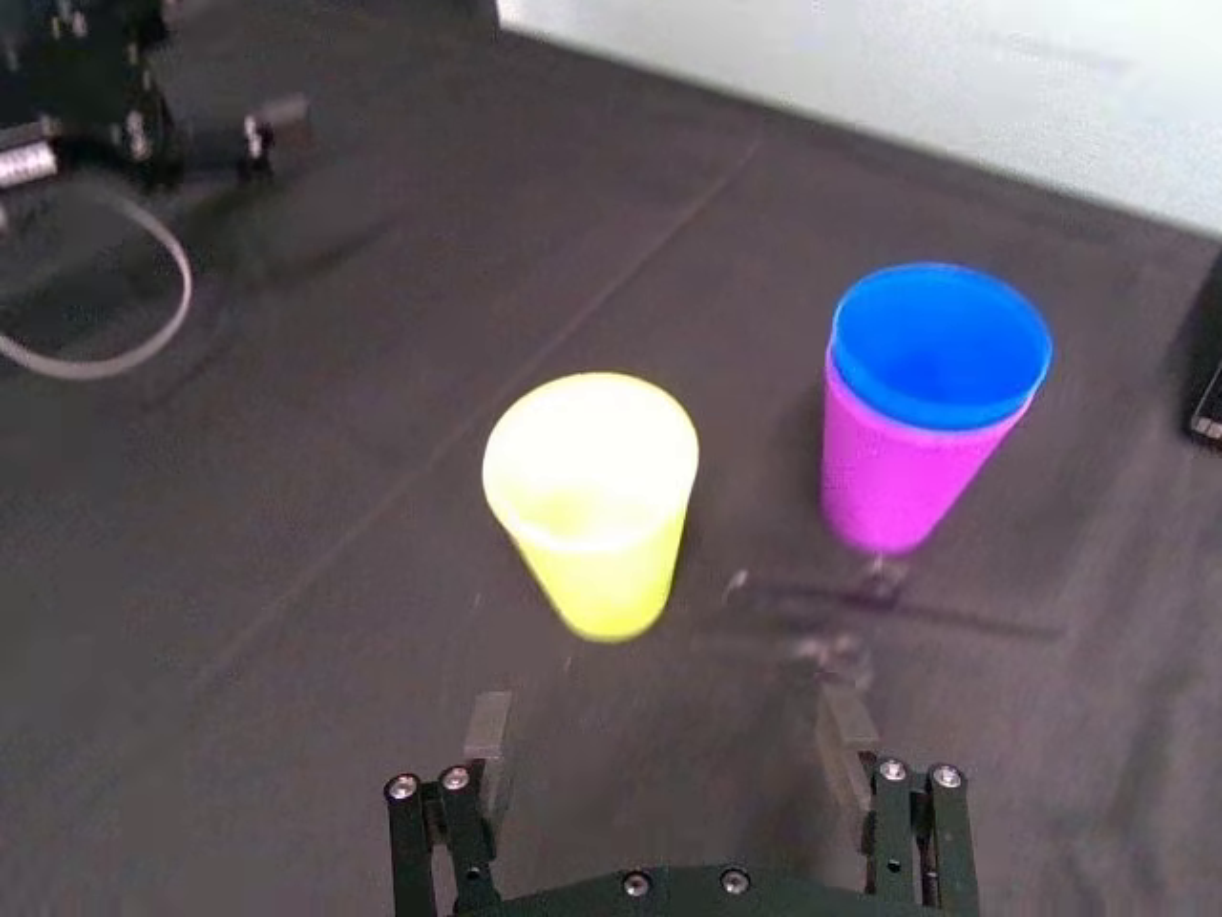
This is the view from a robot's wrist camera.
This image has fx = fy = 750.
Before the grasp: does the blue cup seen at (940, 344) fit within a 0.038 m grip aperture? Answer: nope
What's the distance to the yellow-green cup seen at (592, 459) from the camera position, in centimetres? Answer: about 26.0 cm
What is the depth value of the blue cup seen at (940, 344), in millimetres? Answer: about 264 mm
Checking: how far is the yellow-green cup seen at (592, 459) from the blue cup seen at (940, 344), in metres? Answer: about 0.129 m
